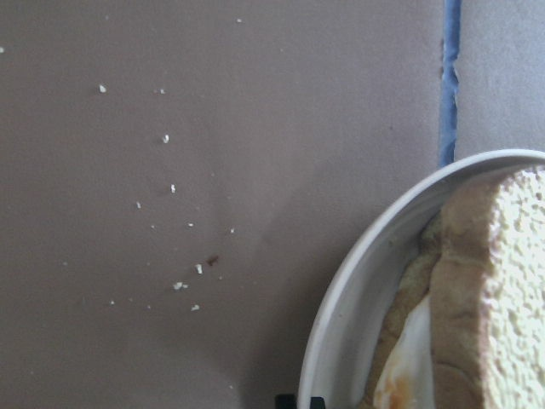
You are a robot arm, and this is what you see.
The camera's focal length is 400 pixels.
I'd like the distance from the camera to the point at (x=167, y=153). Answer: Approx. 15 cm.
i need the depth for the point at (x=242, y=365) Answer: Approx. 16 cm.
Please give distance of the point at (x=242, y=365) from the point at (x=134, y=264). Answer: Approx. 6 cm.
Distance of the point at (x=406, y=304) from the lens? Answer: Approx. 15 cm.
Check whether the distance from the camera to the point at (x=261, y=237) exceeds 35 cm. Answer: No.
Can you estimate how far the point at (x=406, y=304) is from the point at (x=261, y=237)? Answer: Approx. 6 cm.
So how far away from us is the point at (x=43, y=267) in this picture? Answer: Approx. 14 cm.
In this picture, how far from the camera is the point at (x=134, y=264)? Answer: Approx. 15 cm.
